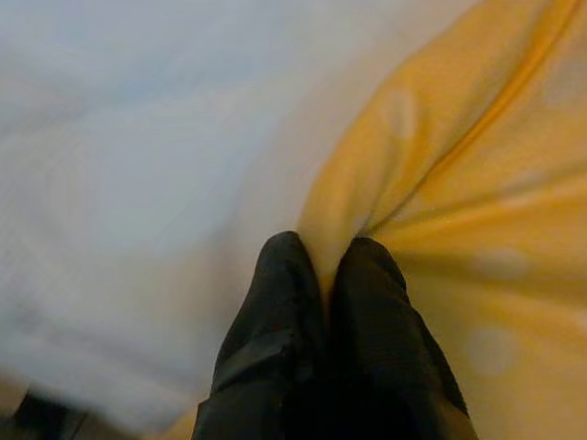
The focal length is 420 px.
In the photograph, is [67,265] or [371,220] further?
[67,265]

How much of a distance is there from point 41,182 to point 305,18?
0.08 metres

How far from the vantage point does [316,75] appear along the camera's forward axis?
0.10 meters

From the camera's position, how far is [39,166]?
11.1 centimetres

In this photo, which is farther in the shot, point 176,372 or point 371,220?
point 176,372

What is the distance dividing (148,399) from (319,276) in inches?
2.66

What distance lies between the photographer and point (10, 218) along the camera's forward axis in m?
0.11

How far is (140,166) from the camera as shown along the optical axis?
0.358 ft

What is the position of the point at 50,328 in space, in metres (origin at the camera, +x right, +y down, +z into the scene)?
(-0.067, 0.030, 0.115)

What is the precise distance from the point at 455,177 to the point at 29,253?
0.359ft

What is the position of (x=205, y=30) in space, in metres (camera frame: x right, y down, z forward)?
(-0.023, -0.050, 0.110)

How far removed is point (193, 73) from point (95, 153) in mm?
34

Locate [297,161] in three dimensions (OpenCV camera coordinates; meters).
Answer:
(0.001, -0.014, 0.099)

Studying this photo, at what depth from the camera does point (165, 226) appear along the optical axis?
107 mm

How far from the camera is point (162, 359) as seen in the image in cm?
11.0

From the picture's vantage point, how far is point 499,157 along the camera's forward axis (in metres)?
0.09

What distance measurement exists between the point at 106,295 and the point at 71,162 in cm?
3.7

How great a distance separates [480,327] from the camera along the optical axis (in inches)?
3.79

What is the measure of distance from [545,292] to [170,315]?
0.09 meters

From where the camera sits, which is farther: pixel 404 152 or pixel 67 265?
pixel 67 265

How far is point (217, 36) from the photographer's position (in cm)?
10.9
